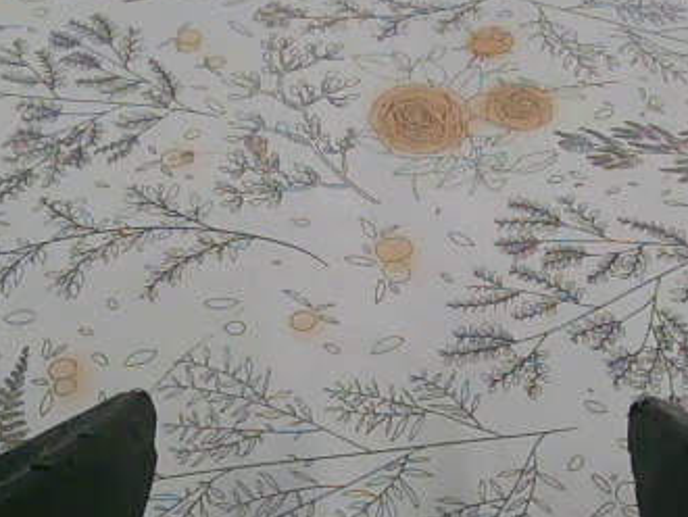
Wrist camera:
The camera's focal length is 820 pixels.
the spot at <664, 451> depth from viewpoint - 5 inches
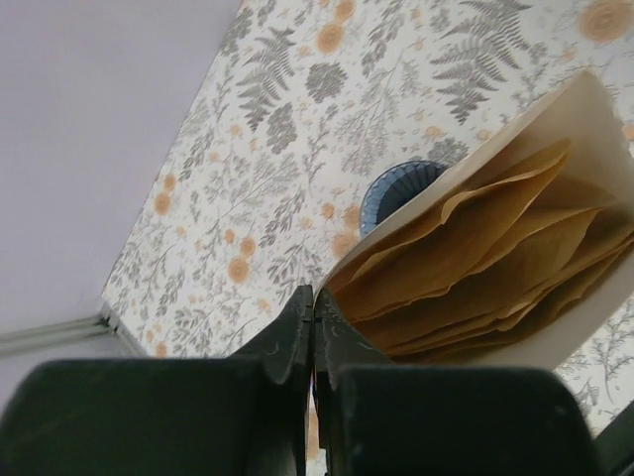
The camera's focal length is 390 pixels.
the spot at <131, 204> depth from viewpoint - 27 inches
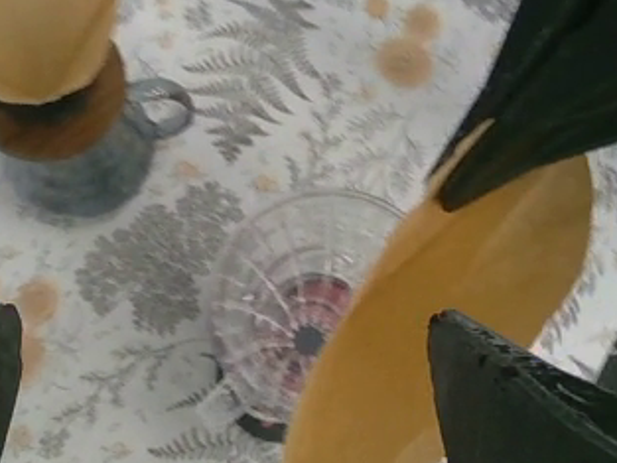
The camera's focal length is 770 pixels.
the spot at <308, 400> depth from viewpoint - 8 inches
